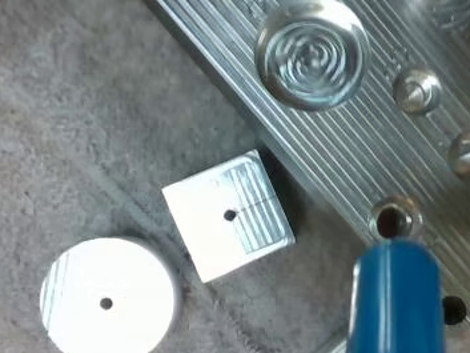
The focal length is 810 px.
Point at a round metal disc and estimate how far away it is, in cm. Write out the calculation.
Pixel: (109, 295)
Opposite edges: (60, 349), (155, 254)
Size in the image = sqrt((155 - 60)^2 + (349 - 254)^2) = 134 px
True size ≈ 5.0 cm
Depth = focal length * true size / size in the image = 810 * 5.0 / 134 = 30.2 cm
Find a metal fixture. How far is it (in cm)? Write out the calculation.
Pixel: (225, 208)
Opposite edges: (181, 237), (275, 195)
Size in the image = sqrt((275 - 181)^2 + (237 - 195)^2) = 103 px
True size ≈ 3.9 cm
Depth = focal length * true size / size in the image = 810 * 3.9 / 103 = 30.7 cm
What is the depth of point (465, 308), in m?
0.289
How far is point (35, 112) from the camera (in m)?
0.333
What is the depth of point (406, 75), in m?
0.287
